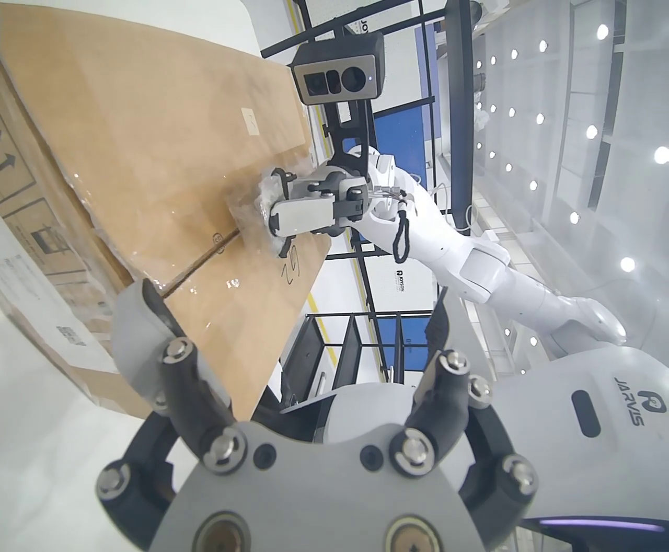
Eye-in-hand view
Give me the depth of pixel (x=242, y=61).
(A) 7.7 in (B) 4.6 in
A
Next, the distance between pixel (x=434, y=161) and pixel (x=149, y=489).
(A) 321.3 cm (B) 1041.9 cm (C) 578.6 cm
A
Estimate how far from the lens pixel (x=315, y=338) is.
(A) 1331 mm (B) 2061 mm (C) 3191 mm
B
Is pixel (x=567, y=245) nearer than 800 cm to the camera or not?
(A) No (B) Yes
B
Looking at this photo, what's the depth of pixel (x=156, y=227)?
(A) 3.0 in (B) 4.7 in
B
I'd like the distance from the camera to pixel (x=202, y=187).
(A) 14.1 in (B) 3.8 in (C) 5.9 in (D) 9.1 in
C
